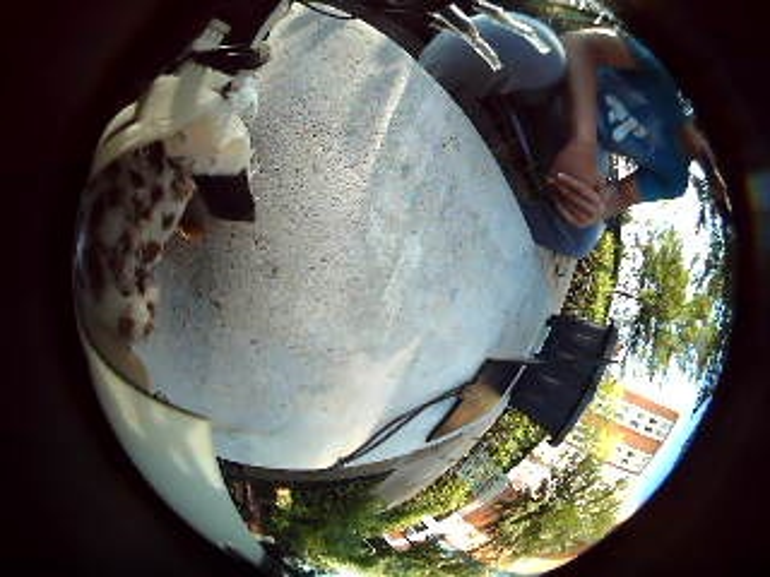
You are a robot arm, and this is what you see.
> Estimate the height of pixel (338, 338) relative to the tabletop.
Its height is 0 millimeters.
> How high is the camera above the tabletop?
The camera is at 141 millimeters.
